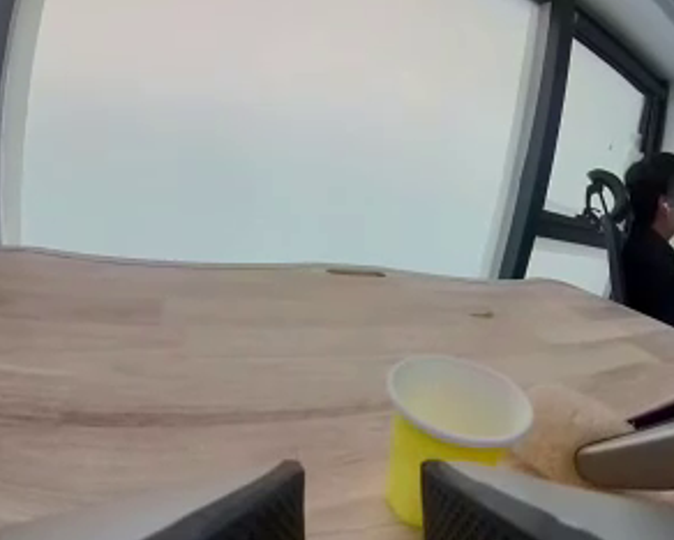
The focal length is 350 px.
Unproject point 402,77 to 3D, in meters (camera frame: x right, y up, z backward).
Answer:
(0.184, 0.562, -0.927)

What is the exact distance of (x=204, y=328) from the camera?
344mm

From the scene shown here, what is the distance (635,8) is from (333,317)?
150.5 centimetres

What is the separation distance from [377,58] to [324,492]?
1023mm

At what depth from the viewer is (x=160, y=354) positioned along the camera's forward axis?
0.933 feet

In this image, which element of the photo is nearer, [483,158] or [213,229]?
[213,229]

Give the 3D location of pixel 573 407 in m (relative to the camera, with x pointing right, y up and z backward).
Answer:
(0.156, -0.091, -0.191)

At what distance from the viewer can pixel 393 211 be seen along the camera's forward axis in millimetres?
1041

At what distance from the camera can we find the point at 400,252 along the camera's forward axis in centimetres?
109.0

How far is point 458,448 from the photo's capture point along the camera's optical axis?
12.8 centimetres

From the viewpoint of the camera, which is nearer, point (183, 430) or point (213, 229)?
point (183, 430)

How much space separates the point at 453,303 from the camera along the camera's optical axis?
550 mm

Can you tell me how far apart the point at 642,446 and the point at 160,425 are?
0.915ft

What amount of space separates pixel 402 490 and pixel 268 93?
2.983ft

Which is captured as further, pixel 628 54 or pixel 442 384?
pixel 628 54

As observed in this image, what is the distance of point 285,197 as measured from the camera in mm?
931

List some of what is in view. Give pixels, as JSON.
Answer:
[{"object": "small yellow paper cup", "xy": [453, 430]}]

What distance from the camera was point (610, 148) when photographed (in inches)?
48.54
